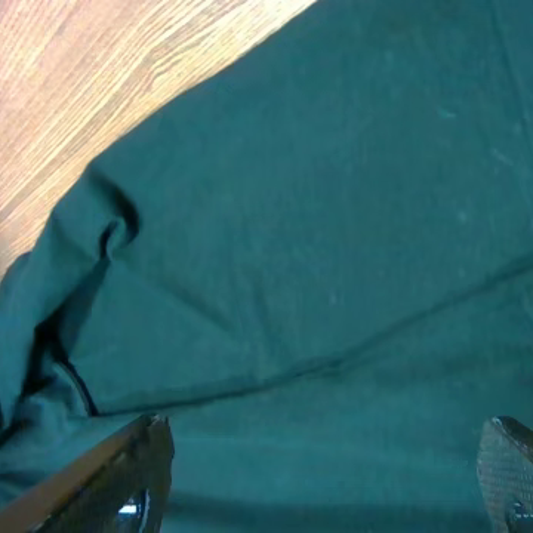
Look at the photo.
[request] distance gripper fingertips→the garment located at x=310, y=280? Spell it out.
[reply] nineteen centimetres
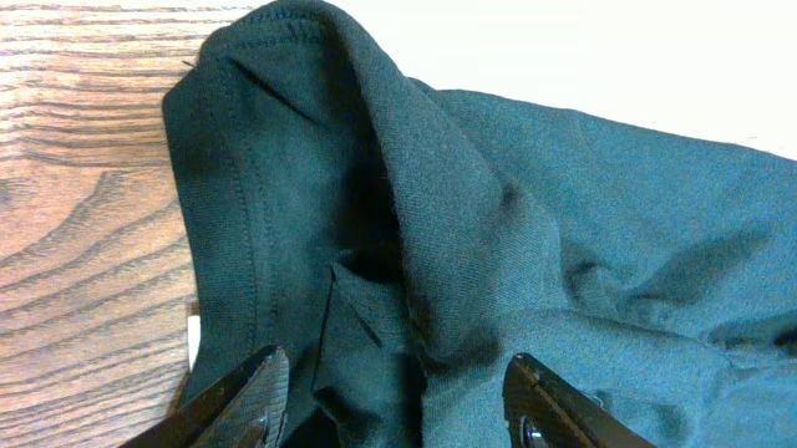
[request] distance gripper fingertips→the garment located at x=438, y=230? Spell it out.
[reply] five centimetres
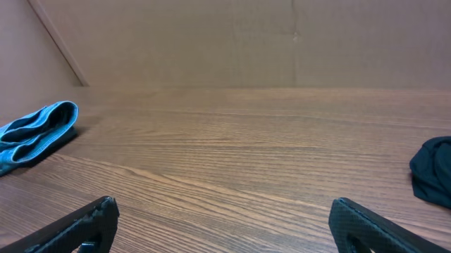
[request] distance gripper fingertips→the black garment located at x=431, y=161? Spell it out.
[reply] thirty-two centimetres
